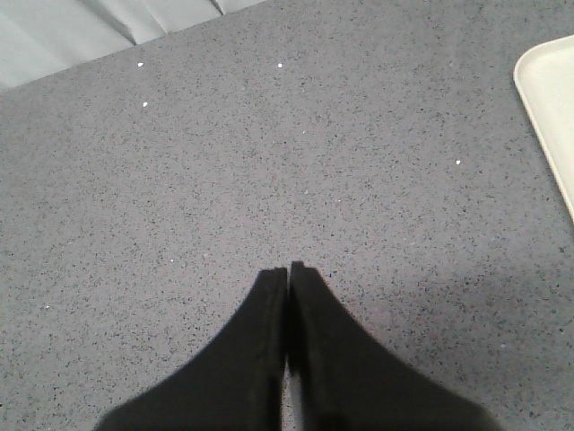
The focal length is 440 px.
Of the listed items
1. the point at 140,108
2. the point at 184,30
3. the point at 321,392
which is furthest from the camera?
the point at 184,30

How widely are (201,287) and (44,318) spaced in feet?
0.624

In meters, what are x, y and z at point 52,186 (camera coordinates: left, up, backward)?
(0.302, 0.012, -0.569)

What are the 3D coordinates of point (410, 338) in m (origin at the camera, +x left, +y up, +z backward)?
(-0.097, -0.112, -0.349)

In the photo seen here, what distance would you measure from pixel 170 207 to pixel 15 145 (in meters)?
0.308

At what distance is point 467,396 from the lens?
0.318 meters

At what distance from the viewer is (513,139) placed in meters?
0.391

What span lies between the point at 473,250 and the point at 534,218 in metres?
0.054

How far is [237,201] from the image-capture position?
1.518 feet

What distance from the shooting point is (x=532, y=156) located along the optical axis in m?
0.379

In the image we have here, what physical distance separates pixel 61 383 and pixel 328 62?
438 mm

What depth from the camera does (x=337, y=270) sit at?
393 millimetres

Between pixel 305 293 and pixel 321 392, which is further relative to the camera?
pixel 305 293

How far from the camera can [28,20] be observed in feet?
1.951

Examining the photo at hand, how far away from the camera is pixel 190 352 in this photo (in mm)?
406

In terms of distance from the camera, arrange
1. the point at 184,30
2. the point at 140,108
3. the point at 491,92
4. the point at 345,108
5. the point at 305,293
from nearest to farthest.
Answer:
the point at 305,293 < the point at 491,92 < the point at 345,108 < the point at 140,108 < the point at 184,30

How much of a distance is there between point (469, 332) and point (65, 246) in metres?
0.437

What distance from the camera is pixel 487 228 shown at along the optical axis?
36.6 cm

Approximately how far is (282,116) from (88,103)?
304mm

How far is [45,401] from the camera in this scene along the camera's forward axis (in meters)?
0.435

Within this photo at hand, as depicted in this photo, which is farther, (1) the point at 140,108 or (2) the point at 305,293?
(1) the point at 140,108

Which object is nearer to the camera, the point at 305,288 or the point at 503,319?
the point at 305,288

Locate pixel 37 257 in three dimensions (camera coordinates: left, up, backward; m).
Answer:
(0.296, -0.073, -0.524)
